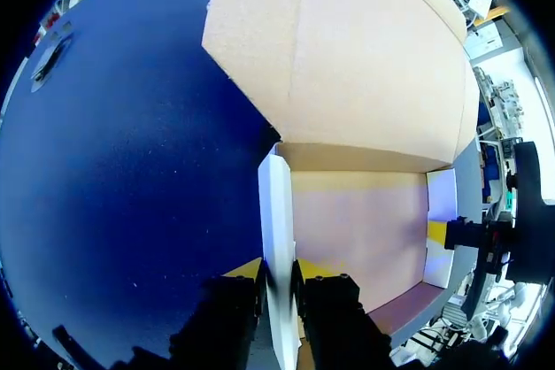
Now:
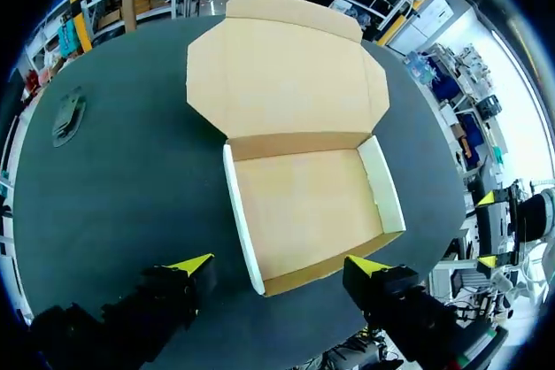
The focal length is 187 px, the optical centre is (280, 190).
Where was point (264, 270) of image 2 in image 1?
hidden
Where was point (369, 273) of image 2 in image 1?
on the gripper
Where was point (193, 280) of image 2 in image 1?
on the gripper
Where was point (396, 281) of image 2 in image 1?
on the gripper
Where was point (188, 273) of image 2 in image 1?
on the gripper
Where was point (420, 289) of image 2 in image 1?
on the gripper
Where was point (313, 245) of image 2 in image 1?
hidden
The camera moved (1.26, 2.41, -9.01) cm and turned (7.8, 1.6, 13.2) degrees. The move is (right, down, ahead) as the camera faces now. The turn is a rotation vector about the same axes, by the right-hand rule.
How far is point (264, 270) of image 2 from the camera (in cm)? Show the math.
Same point in image 1: hidden, so can't triangulate
Depth by eye ≈ 18.0 cm
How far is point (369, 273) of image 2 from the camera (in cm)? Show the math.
Same point in image 1: it moves with the camera, so can't triangulate
Depth by eye ≈ 7.4 cm
